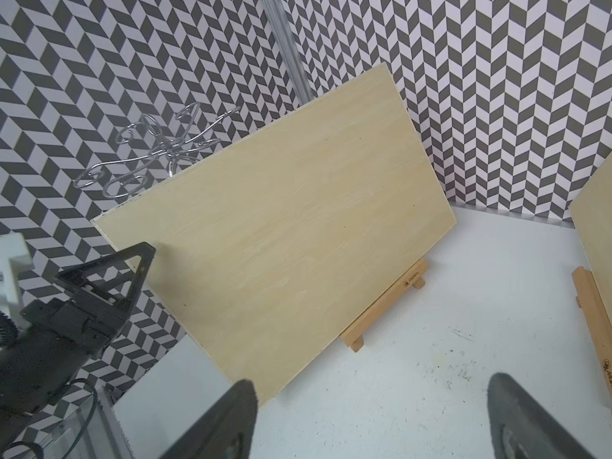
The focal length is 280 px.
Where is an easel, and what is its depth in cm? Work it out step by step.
Position in the image: (411, 278)
Edge pixels: (346, 344), (428, 264)
Span in pixels = √((428 - 346)² + (344 - 264)²) = 115 px
True span ≈ 18.9 cm
Depth = focal length · true span / span in pixels = 280 · 18.9 / 115 = 46.0 cm
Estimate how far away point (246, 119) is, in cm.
70.6
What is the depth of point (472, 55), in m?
0.477
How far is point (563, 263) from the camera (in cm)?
47.2
